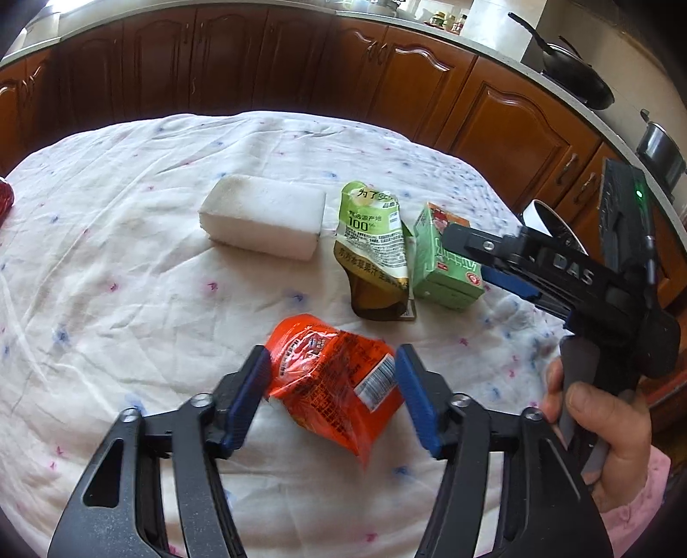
> what is distance of the point at (x=264, y=299) to the camera
[1] 3 cm
[2] 16 cm
[3] 5 cm
[4] 9 cm
2
> Distance from the point at (x=264, y=299) to the point at (x=360, y=314)?
[1] 9 cm
[2] 6 cm
2
> What depth would a depth sensor at the camera report for the point at (x=360, y=314)?
[1] 16 cm
[2] 36 cm
1
> Give me the range from the camera to the point at (x=287, y=482).
[1] 10 cm
[2] 4 cm
[3] 21 cm
1
